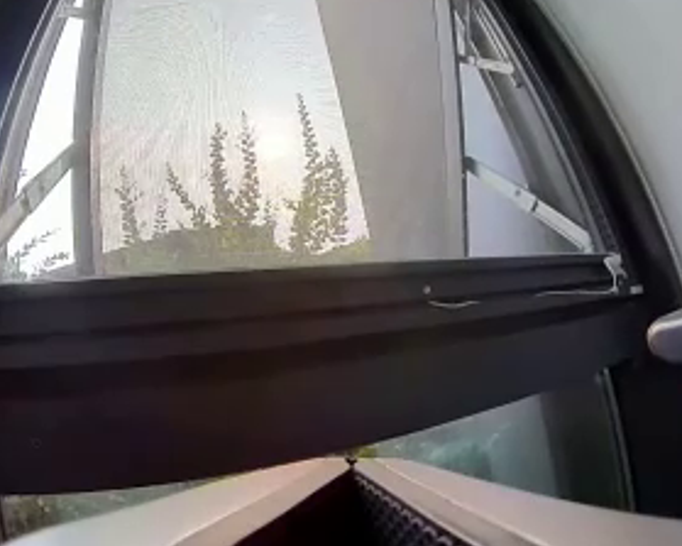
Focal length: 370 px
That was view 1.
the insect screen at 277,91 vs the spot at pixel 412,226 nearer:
the insect screen at 277,91
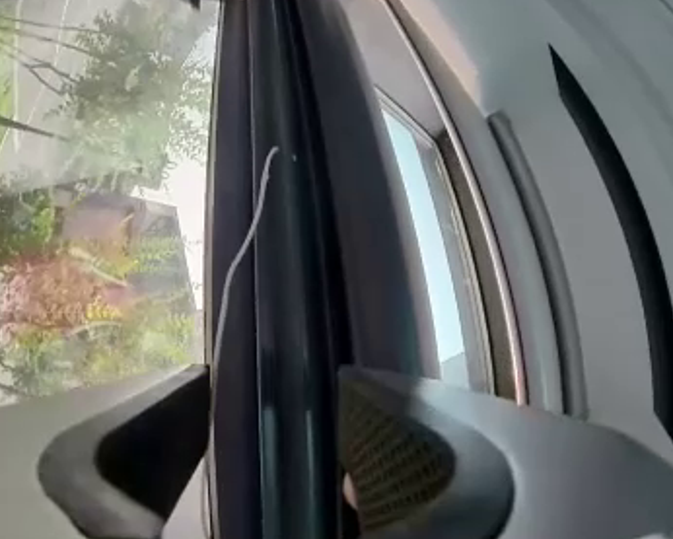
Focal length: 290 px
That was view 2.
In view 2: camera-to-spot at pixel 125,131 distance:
196 millimetres
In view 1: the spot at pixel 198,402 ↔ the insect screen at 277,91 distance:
554 millimetres
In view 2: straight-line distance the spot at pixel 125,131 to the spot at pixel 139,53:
107 millimetres
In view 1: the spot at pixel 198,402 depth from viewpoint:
225 millimetres
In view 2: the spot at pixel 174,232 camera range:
197 millimetres
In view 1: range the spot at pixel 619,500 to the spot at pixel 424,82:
835 millimetres
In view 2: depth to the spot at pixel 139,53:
212 millimetres
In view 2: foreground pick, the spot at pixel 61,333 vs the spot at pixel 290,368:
the spot at pixel 290,368
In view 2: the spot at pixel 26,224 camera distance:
142 millimetres
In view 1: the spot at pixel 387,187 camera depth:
698 millimetres
